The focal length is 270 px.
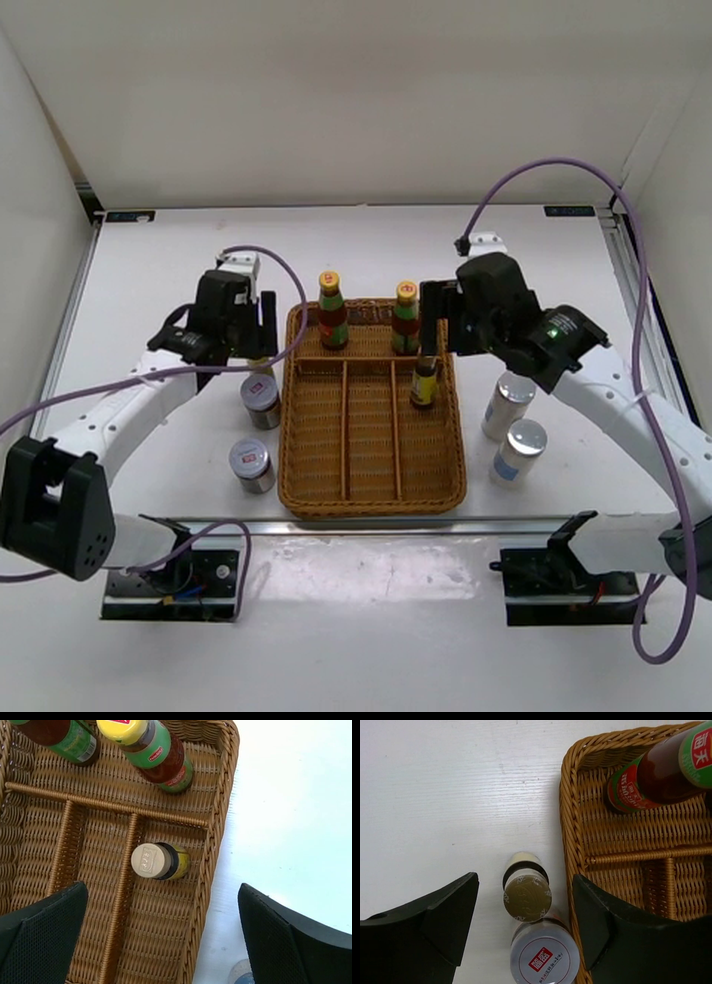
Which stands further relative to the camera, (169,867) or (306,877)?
(306,877)

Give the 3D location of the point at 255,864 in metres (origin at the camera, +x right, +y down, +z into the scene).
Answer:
(0.107, 0.016, 0.355)

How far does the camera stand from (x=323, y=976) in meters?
0.064

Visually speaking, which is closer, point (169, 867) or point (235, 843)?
point (169, 867)

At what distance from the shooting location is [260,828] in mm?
354

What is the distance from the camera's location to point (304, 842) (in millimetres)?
348

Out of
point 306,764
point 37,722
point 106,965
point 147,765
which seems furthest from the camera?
point 306,764

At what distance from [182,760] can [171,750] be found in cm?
3.9

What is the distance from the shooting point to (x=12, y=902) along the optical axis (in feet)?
1.259

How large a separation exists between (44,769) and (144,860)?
268mm

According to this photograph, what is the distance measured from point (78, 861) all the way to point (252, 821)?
0.246 meters

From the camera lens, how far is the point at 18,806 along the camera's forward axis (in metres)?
0.369

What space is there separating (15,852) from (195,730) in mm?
299

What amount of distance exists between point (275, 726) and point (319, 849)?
17.1 cm

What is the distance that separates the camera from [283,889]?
0.351m

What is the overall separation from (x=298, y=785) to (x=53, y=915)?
339 mm

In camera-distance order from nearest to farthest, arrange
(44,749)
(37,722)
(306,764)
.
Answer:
(37,722)
(306,764)
(44,749)

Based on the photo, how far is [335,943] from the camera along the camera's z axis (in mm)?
67

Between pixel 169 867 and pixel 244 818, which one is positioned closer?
pixel 169 867

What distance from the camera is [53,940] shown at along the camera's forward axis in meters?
0.107

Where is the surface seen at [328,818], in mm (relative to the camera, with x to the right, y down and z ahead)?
(197, -43, 344)

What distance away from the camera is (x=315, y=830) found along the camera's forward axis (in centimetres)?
34.6

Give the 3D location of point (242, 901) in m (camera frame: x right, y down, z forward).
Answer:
(0.035, 0.026, 0.139)
